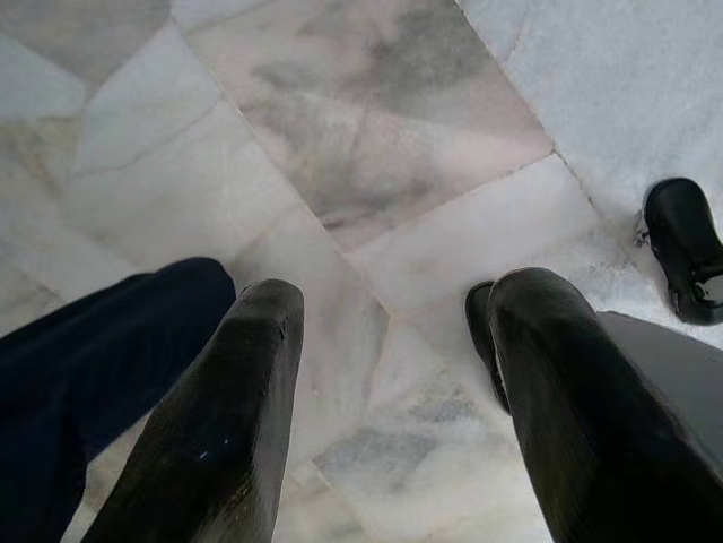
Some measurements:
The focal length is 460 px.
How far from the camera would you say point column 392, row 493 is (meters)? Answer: 0.686 m
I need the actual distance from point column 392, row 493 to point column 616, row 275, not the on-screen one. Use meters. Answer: 0.445 m
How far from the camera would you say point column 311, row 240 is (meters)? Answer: 0.646 m
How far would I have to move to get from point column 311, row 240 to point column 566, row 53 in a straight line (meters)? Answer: 0.407 m
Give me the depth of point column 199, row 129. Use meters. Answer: 0.645 m
